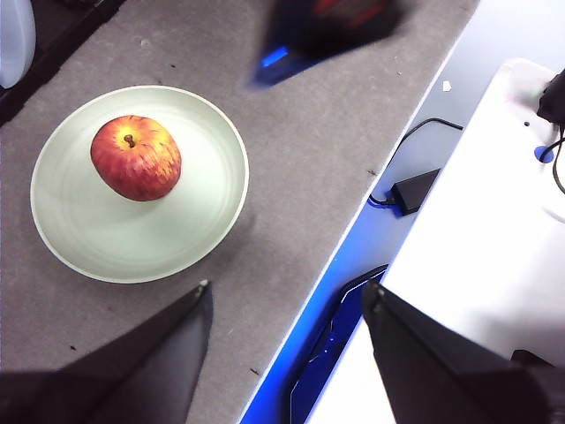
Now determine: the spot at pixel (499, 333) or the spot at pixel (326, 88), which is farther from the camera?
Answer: The spot at pixel (326, 88).
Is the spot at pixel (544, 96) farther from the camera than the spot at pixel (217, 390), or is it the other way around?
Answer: The spot at pixel (544, 96).
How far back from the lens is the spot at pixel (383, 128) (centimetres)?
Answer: Roughly 42.2 cm.
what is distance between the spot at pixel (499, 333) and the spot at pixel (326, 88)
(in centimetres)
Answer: Roughly 29.4 cm.
